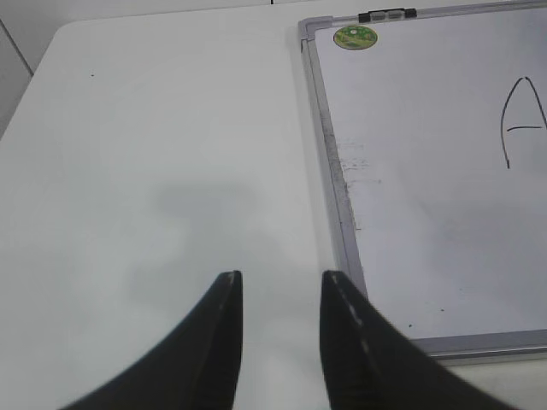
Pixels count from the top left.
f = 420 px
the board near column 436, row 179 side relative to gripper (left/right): right
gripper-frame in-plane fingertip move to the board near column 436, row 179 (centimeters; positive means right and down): (14, 5)
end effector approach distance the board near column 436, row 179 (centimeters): 27
